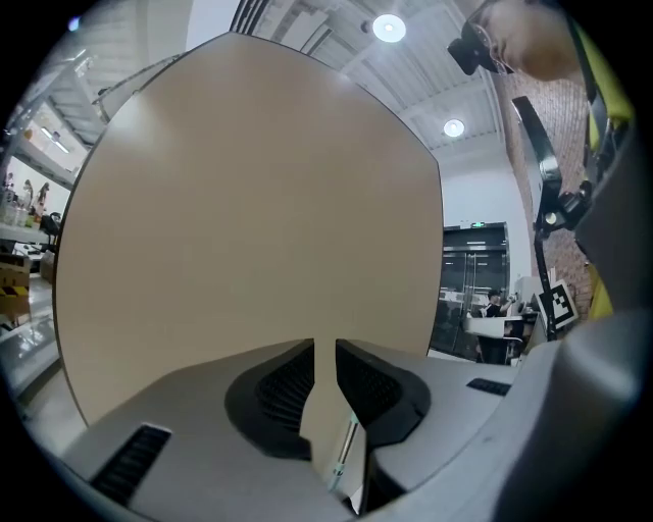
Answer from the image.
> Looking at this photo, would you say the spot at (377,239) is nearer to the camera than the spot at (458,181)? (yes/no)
yes
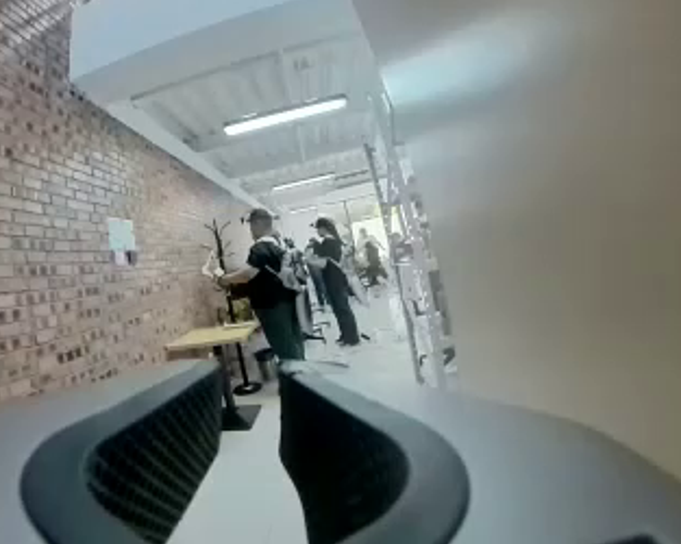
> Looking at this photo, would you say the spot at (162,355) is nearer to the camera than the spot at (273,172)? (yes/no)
yes
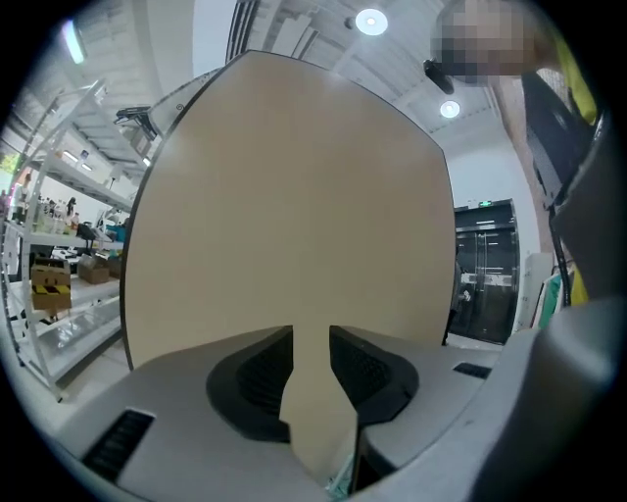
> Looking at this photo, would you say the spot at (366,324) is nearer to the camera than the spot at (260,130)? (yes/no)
no
